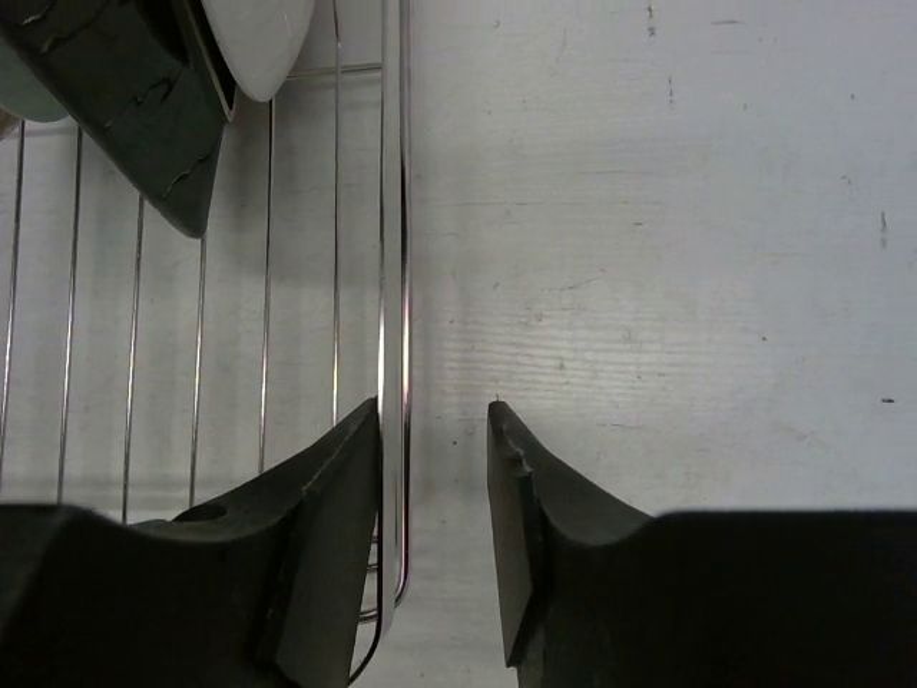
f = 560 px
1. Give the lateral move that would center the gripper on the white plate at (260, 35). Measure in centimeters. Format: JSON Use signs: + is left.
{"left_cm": 5.4}
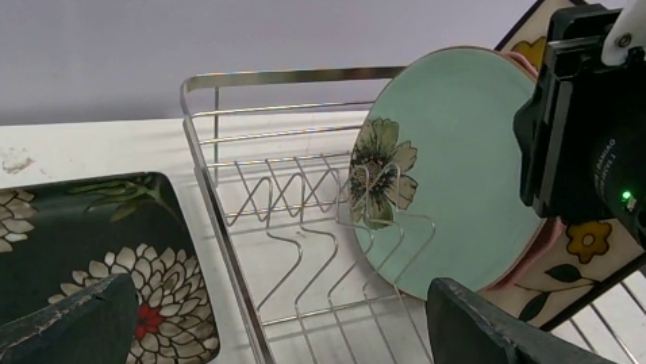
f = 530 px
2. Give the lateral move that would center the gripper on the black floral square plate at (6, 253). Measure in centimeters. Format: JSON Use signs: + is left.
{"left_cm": 22.3}
